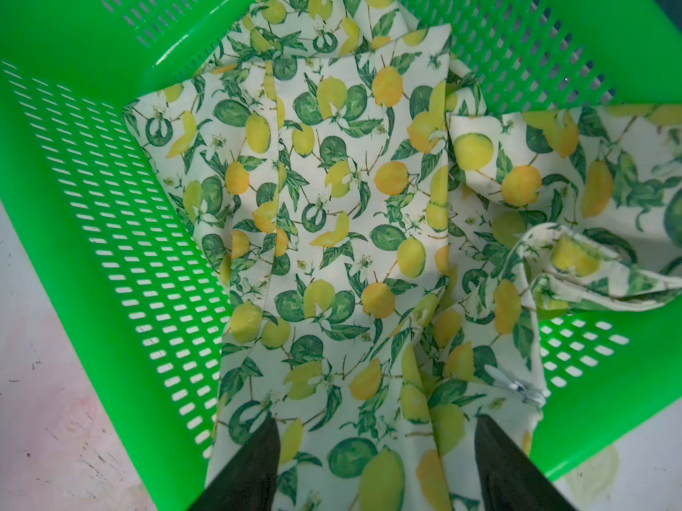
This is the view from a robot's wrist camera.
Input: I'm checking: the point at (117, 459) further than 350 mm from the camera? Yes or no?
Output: no
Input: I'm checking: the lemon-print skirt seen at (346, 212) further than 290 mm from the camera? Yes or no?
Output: no
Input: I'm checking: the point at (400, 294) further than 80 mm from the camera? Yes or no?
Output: yes
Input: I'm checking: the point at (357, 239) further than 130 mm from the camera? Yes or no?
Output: yes
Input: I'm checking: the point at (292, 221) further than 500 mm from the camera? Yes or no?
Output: no
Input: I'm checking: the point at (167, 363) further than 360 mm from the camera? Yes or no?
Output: no
